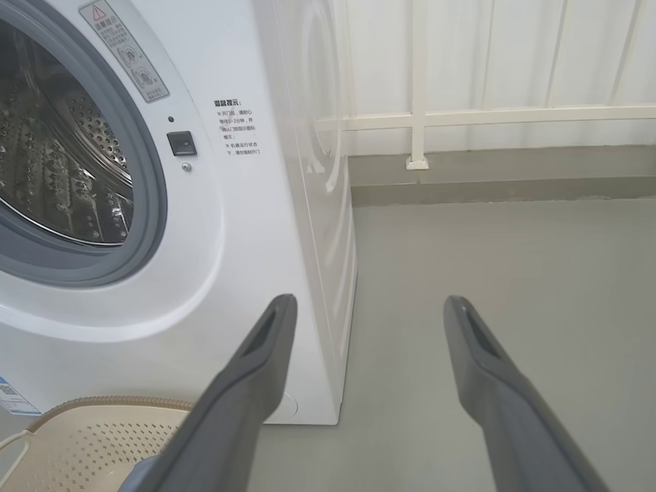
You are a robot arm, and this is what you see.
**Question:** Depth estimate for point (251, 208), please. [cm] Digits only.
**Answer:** 36.2

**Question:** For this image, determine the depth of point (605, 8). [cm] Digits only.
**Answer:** 99.3

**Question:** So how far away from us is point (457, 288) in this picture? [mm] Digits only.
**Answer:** 817

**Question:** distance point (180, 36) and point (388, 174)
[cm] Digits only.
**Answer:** 98.3

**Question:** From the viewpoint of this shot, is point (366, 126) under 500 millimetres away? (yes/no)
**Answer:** no

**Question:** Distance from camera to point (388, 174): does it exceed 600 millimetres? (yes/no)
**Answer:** yes

